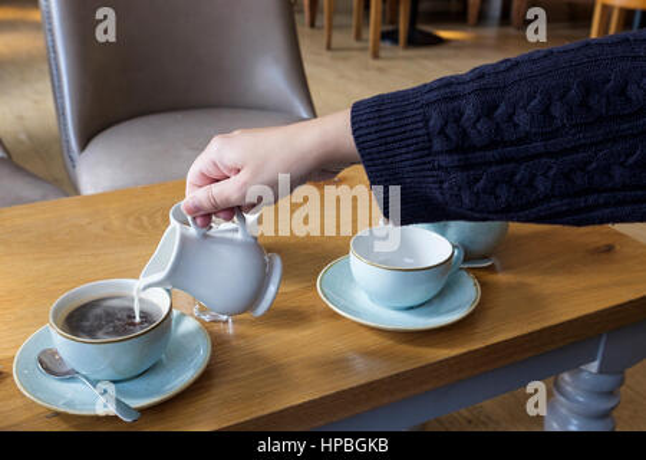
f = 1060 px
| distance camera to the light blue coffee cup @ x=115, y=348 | 0.890 m |
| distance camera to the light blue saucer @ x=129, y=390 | 0.912 m |
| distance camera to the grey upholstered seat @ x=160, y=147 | 1.724 m |
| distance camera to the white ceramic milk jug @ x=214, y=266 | 0.962 m |
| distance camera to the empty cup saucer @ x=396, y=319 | 1.010 m |
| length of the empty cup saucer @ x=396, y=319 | 0.151 m |
